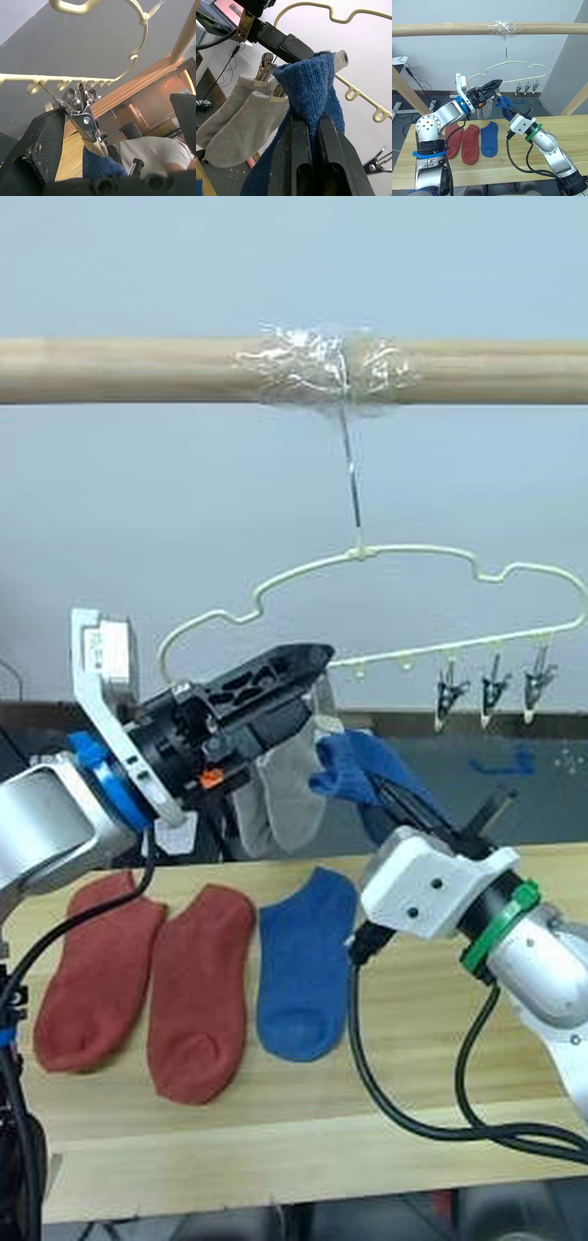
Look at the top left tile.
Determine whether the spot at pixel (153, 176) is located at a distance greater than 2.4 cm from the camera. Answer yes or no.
yes

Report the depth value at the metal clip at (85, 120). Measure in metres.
0.108

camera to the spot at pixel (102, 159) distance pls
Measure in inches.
4.6

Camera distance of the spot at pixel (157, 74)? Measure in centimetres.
47.8

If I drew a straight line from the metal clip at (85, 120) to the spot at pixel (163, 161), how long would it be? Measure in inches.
38.4

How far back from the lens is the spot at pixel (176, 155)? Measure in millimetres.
896

